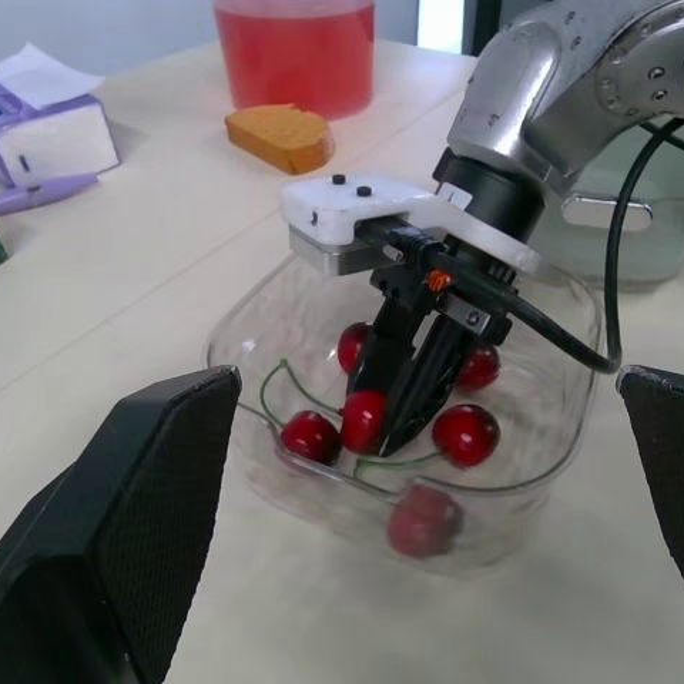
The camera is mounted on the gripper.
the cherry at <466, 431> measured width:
3 cm
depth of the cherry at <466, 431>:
26 cm
